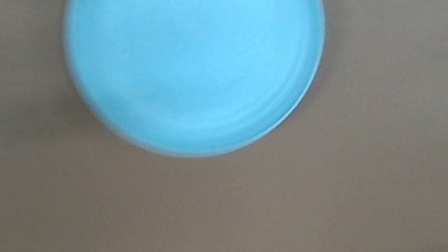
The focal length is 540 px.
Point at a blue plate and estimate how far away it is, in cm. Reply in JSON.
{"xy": [195, 29], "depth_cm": 44.4}
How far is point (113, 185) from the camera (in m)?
0.49
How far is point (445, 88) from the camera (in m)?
0.46
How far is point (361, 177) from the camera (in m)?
0.49
